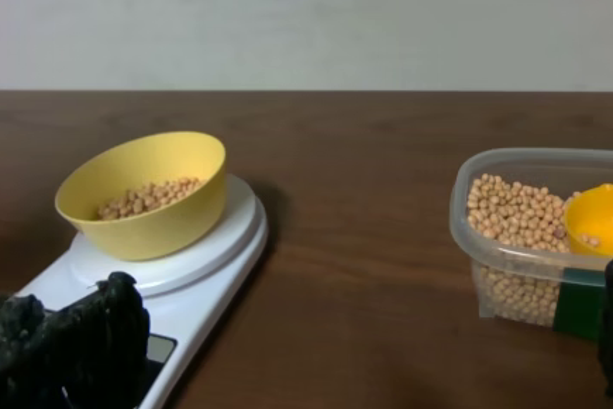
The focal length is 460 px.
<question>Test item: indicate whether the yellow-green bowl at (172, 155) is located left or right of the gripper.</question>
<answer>left</answer>
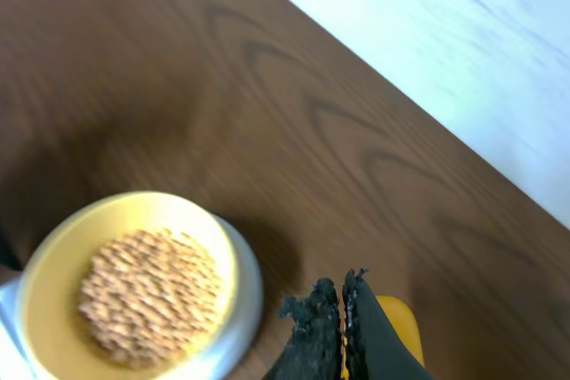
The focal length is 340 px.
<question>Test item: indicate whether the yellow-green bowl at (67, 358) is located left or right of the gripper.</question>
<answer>left</answer>
